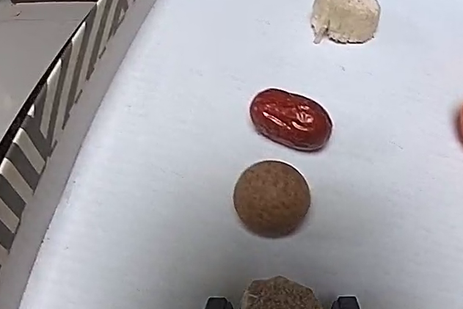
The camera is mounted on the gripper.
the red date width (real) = 2 centimetres
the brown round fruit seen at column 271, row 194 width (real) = 2 centimetres
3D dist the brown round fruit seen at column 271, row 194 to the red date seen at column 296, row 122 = 3 centimetres
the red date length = 3 centimetres
